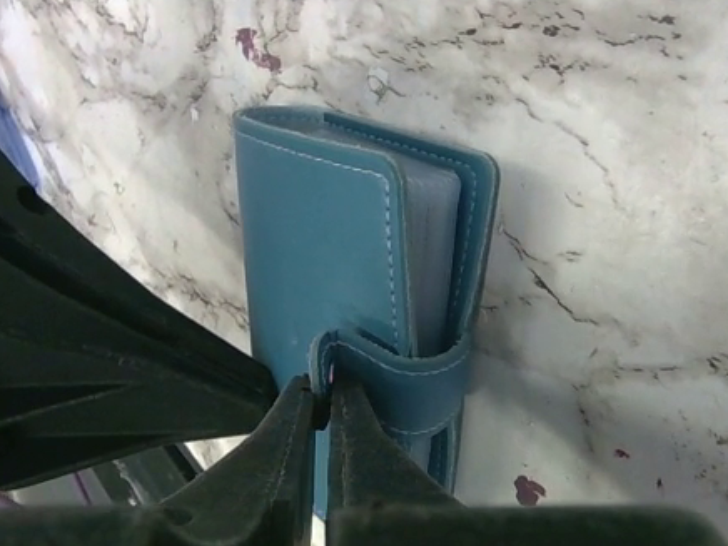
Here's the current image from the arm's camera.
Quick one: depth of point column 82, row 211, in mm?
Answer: 369 millimetres
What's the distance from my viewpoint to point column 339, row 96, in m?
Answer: 0.175 metres
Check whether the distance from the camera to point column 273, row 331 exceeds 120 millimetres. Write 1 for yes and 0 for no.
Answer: 1
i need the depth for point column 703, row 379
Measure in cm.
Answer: 11.6 centimetres
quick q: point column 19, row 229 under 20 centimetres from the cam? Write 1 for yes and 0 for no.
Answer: 1
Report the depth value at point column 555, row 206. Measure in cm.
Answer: 13.2 centimetres
